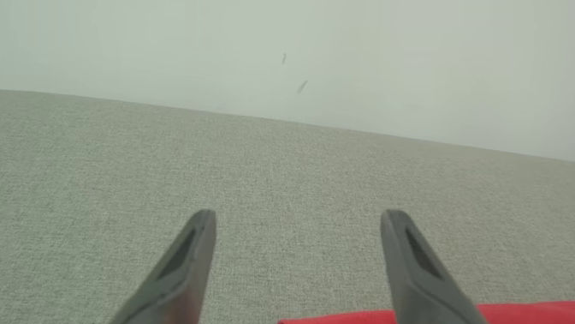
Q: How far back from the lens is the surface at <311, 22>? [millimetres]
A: 553 millimetres
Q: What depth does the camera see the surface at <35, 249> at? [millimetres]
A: 230 millimetres
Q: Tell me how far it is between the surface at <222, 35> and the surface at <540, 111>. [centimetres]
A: 50.8 centimetres
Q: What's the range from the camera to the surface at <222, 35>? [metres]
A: 0.545 metres
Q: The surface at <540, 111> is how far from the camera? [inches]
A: 25.8 inches
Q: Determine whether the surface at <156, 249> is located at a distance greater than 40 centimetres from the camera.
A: No
